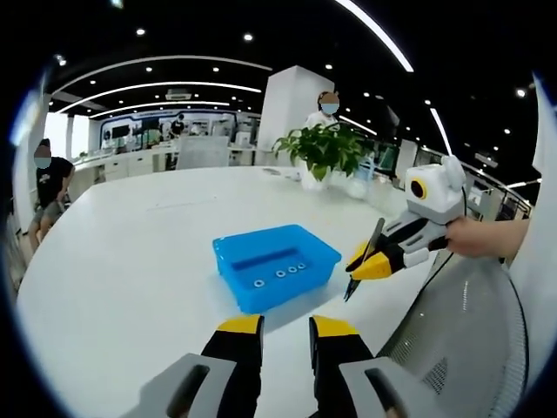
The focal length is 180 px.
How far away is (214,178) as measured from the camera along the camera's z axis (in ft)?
2.596

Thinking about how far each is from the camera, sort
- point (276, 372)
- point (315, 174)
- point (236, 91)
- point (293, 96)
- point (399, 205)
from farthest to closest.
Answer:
point (236, 91), point (293, 96), point (399, 205), point (315, 174), point (276, 372)

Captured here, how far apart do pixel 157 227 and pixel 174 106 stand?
5175 mm

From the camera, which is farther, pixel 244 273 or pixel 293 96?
pixel 293 96

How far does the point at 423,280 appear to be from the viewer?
0.320m

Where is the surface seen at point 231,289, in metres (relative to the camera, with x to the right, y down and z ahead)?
(-0.076, 0.085, 0.231)

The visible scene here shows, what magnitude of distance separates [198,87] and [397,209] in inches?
209.08

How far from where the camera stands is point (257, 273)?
0.289m

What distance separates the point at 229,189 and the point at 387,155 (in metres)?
1.695

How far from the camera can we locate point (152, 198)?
0.495m

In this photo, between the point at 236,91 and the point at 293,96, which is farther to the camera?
the point at 236,91

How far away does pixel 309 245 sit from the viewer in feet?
1.090

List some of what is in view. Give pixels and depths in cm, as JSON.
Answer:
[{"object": "container", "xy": [274, 266], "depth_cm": 31.2}, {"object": "potted plant", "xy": [322, 148], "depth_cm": 64.0}]

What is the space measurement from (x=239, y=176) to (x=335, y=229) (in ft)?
1.968

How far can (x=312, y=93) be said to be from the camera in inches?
102.75

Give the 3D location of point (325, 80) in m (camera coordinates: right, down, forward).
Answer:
(0.710, -2.724, 2.572)

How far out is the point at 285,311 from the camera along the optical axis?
0.233m

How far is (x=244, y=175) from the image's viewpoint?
35.85 inches
